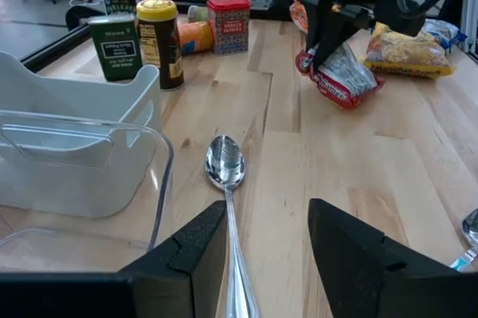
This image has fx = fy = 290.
What's the sideways correction so the jaws line up with the steel spoon at (225, 165)?
Left: 2.7 centimeters
Tool tip moves 8 centimeters along its heading. Still short of the steel spoon at (225, 165) afterwards?
Yes
